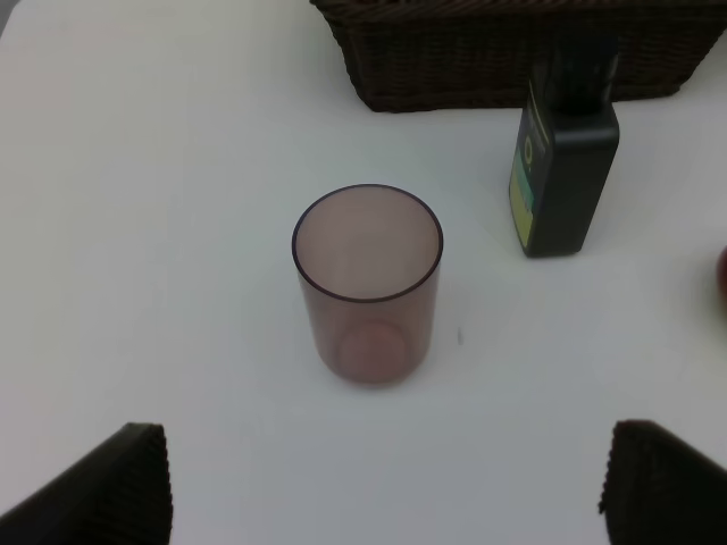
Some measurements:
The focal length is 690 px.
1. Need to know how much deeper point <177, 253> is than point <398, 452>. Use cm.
7.0 centimeters
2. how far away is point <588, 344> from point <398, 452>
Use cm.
13.2 centimeters
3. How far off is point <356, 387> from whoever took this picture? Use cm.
38.7 centimeters
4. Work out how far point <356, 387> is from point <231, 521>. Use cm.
9.5 centimeters
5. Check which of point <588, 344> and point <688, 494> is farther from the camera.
Point <588, 344>
